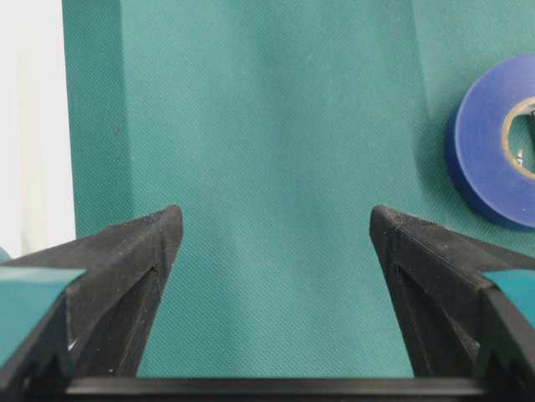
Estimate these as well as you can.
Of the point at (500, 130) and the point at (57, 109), the point at (57, 109) is higher.
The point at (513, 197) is 0.02 meters above the tabletop.
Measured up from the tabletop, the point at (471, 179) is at 0.02 meters.
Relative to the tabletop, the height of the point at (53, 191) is 0.04 meters.
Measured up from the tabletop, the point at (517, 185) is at 0.02 meters.
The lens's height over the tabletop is 0.24 meters.
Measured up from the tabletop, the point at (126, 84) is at 0.00 meters.
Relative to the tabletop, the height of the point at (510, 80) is 0.02 meters.
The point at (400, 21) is 0.00 meters above the tabletop.
